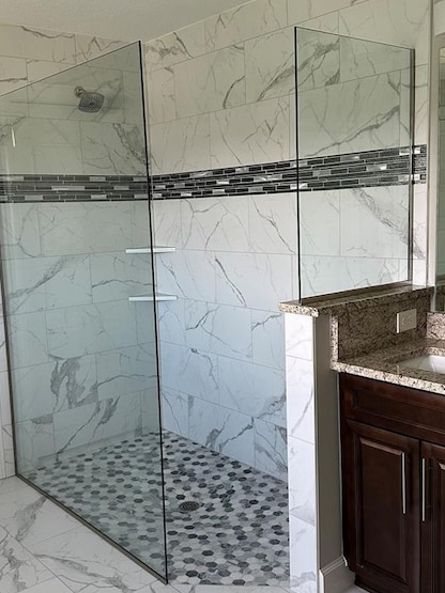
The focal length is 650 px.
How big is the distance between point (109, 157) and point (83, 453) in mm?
1443

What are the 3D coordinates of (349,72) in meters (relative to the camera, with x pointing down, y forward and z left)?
(-0.89, 2.60, -0.50)

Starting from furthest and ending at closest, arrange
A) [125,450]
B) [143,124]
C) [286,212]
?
[286,212] > [125,450] > [143,124]

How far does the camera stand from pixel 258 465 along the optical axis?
12.0ft

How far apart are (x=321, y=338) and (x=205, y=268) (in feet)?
5.38

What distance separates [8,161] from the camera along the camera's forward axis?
3.39m

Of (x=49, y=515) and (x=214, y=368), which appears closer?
(x=49, y=515)

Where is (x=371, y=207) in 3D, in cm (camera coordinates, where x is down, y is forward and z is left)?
(-37, 276, -63)

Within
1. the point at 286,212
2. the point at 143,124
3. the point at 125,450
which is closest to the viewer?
the point at 143,124

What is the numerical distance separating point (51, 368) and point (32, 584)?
3.49 ft

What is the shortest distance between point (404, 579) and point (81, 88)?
227 centimetres

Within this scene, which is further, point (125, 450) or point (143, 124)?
point (125, 450)

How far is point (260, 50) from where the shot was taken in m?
3.38

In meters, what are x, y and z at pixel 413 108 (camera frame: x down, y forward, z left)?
(-0.77, 2.68, -0.78)

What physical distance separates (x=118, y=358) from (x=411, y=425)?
4.14 ft

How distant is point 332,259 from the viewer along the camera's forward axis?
2.63 meters

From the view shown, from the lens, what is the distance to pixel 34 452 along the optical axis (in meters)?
3.56

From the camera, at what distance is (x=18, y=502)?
11.1ft

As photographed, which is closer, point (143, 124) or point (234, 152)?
point (143, 124)

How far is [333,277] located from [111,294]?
0.93 metres

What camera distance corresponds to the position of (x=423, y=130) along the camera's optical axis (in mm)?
2660

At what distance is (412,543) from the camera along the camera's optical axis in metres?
2.24

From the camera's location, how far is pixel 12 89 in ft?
11.8
